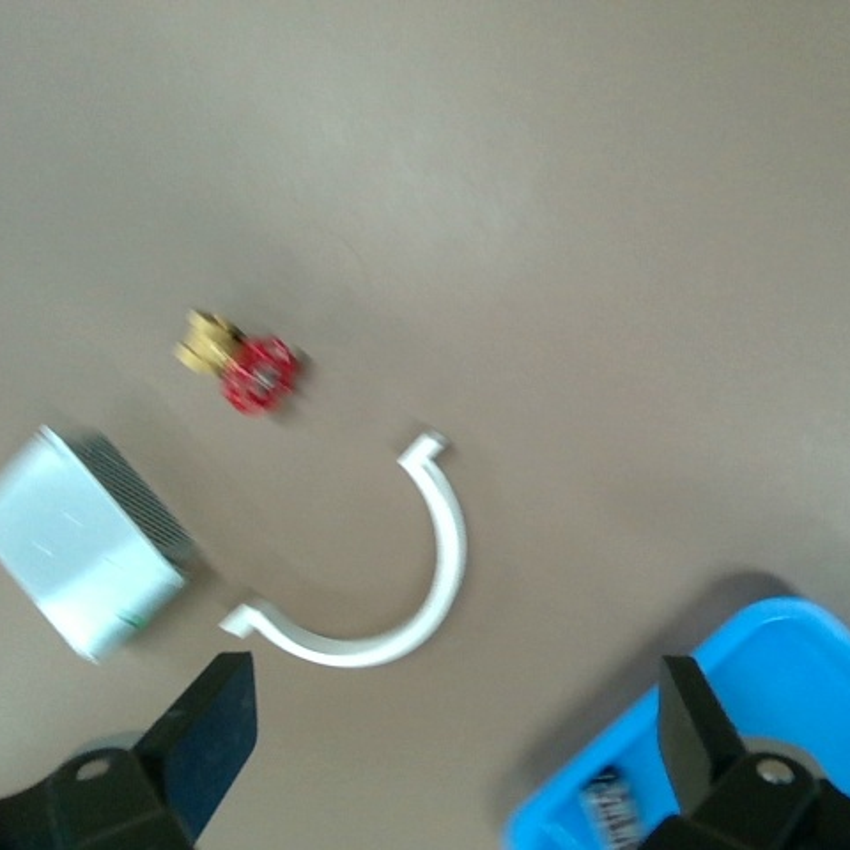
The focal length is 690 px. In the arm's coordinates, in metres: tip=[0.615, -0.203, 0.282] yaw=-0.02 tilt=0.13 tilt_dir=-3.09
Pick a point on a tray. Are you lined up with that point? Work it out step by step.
Tray: pixel (795, 709)
Going straight down, the gripper lands at: (540, 485)
Error right in the image ≈ 0.162 m
Error up in the image ≈ -0.146 m
Image right, in the arm's axes = (cos(yaw), sin(yaw)) = (cos(-0.02), sin(-0.02)) = (1.000, -0.020)
Image up, in the arm's axes = (-sin(yaw), cos(yaw)) = (0.020, 1.000)
Move = error right × image right + error up × image up = 0.162 × (1.000, -0.020) + (-0.146) × (0.020, 1.000) = (0.159, -0.149) m
New position = tip + move = (0.615, -0.203) + (0.159, -0.149) = (0.774, -0.352) m
Length of the move = √(0.159² + (-0.149)²) = 0.218 m
Lined up (within 0.02 m)? 0.218 ≥ 0.02, so no
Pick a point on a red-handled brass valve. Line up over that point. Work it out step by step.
Red-handled brass valve: pixel (243, 367)
Going straight down, the gripper lands at: (540, 485)
Error right in the image ≈ -0.176 m
Error up in the image ≈ 0.080 m
Image right, in the arm's axes = (cos(yaw), sin(yaw)) = (cos(-0.02), sin(-0.02)) = (1.000, -0.020)
Image up, in the arm's axes = (-sin(yaw), cos(yaw)) = (0.020, 1.000)
Move = error right × image right + error up × image up = -0.176 × (1.000, -0.020) + 0.080 × (0.020, 1.000) = (-0.174, 0.084) m
New position = tip + move = (0.615, -0.203) + (-0.174, 0.084) = (0.441, -0.119) m
Length of the move = √((-0.174)² + 0.084²) = 0.193 m
Lined up already (within 0.02 m)? 0.193 ≥ 0.02, so no
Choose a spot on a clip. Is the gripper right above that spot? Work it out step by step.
Clip: pixel (436, 602)
Going straight down, the gripper lands at: (540, 485)
Error right in the image ≈ -0.066 m
Error up in the image ≈ -0.073 m
Image right, in the arm's axes = (cos(yaw), sin(yaw)) = (cos(-0.02), sin(-0.02)) = (1.000, -0.020)
Image up, in the arm's axes = (-sin(yaw), cos(yaw)) = (0.020, 1.000)
Move = error right × image right + error up × image up = -0.066 × (1.000, -0.020) + (-0.073) × (0.020, 1.000) = (-0.067, -0.072) m
New position = tip + move = (0.615, -0.203) + (-0.067, -0.072) = (0.548, -0.275) m
Length of the move = √((-0.067)² + (-0.072)²) = 0.098 m
Lined up (within 0.02 m)? 0.098 ≥ 0.02, so no
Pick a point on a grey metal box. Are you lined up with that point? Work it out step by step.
Grey metal box: pixel (75, 564)
Going straight down, the gripper lands at: (540, 485)
Error right in the image ≈ -0.311 m
Error up in the image ≈ -0.049 m
Image right, in the arm's axes = (cos(yaw), sin(yaw)) = (cos(-0.02), sin(-0.02)) = (1.000, -0.020)
Image up, in the arm's axes = (-sin(yaw), cos(yaw)) = (0.020, 1.000)
Move = error right × image right + error up × image up = -0.311 × (1.000, -0.020) + (-0.049) × (0.020, 1.000) = (-0.312, -0.043) m
New position = tip + move = (0.615, -0.203) + (-0.312, -0.043) = (0.303, -0.246) m
Length of the move = √((-0.312)² + (-0.043)²) = 0.315 m
Lined up (within 0.02 m)? 0.315 ≥ 0.02, so no
